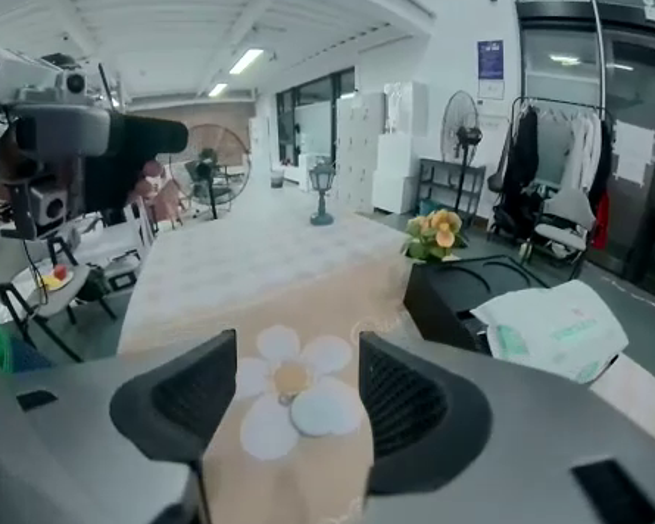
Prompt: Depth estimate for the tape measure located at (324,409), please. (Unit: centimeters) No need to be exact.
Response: I'd estimate 24 centimeters.

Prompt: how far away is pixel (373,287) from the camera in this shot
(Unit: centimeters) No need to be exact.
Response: 44 centimeters.

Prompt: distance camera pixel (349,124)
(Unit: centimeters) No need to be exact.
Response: Maybe 306 centimeters.

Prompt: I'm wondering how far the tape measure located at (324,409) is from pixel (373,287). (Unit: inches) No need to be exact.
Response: Close to 10 inches.

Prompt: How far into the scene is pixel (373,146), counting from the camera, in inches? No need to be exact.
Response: It's 115 inches away.

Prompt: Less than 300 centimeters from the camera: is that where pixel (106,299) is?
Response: yep

